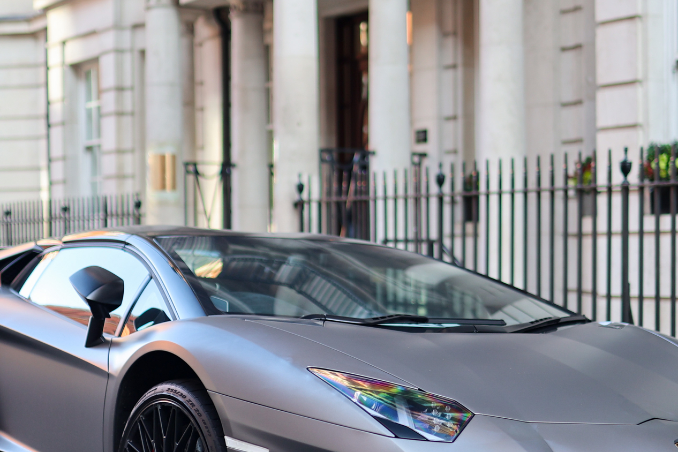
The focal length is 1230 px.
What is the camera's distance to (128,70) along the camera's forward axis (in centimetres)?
1976

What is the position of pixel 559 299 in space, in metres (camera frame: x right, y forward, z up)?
(2.16, 12.02, -0.72)

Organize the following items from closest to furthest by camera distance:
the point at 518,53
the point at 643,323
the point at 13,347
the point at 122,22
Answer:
1. the point at 13,347
2. the point at 643,323
3. the point at 518,53
4. the point at 122,22

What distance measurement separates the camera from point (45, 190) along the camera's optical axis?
23129 millimetres

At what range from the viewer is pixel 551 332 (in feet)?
14.4

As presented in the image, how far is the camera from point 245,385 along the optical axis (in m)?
3.78

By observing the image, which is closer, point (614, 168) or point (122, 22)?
point (614, 168)

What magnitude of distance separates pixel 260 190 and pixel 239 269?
1220cm

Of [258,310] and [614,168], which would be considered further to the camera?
[614,168]

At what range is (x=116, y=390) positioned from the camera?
4325 mm

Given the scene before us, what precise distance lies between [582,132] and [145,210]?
735 centimetres

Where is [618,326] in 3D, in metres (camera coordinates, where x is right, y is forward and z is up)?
(1.07, 4.67, -0.38)

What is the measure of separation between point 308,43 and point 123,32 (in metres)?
6.79

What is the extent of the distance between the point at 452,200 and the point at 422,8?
5217 mm

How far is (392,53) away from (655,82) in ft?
12.6

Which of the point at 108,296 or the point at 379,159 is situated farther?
the point at 379,159

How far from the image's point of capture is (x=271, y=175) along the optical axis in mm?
17447

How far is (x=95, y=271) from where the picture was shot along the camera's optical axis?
4.61 meters

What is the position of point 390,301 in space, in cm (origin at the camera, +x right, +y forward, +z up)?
(19, 457, -28)

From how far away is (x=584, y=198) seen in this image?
12.0 m

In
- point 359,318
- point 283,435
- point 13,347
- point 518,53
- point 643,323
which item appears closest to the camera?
point 283,435

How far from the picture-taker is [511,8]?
12.5m

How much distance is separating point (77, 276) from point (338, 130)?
12742 mm
